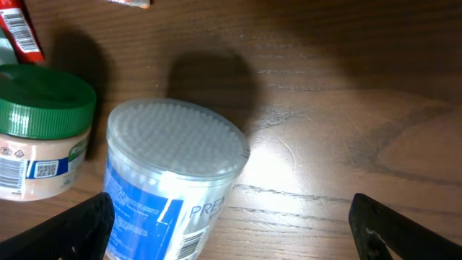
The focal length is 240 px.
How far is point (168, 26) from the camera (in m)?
0.16
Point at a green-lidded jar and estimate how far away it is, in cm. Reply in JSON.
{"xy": [47, 97], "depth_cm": 15.2}
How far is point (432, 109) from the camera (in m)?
0.13
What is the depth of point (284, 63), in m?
0.15
